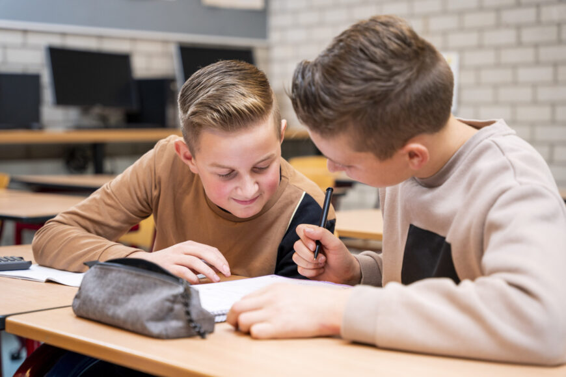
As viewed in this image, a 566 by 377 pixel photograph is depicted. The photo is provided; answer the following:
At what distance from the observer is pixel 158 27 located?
5441 mm

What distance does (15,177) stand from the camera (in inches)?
159

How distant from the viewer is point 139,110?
528cm

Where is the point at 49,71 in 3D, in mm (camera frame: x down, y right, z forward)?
(-808, -1610, 4527)

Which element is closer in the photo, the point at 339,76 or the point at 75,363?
the point at 339,76

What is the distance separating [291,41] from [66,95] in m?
2.44

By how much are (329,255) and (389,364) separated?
0.48 m

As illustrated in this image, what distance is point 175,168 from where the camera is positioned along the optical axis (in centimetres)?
154

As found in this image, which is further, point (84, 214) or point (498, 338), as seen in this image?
point (84, 214)

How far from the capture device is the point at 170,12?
5.51 meters

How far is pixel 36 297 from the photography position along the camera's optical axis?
3.53 ft

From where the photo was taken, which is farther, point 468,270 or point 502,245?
point 468,270

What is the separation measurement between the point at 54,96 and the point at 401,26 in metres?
4.05

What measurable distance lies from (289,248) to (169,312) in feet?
2.07

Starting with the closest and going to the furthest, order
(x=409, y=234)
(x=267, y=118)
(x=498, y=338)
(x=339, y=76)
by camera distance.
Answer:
(x=498, y=338), (x=339, y=76), (x=409, y=234), (x=267, y=118)

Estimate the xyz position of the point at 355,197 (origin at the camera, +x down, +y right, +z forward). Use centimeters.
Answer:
(9, 66, 596)

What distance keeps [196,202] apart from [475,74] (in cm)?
426

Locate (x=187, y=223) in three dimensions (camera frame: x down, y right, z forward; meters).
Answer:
(0.08, -0.22, 1.52)

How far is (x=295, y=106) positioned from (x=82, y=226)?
72 centimetres

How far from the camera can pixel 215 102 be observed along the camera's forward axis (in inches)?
51.3

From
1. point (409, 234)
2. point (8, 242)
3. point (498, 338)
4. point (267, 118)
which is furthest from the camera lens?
point (8, 242)

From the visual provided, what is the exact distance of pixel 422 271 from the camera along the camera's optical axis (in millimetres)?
1060

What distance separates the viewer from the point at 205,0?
226 inches
